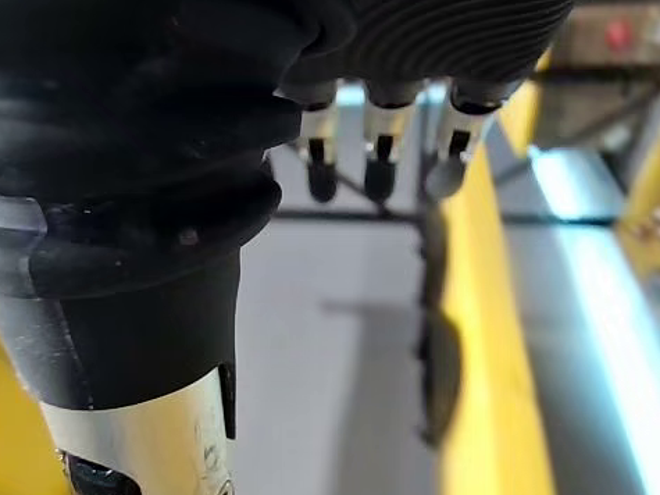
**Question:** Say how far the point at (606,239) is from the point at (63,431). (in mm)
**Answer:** I'd say 1303 mm.

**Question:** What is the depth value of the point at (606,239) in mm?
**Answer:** About 1117 mm from the camera.

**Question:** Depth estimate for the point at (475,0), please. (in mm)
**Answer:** That's 62 mm.

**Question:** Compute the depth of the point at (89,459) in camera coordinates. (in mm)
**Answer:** Somewhere near 69 mm.

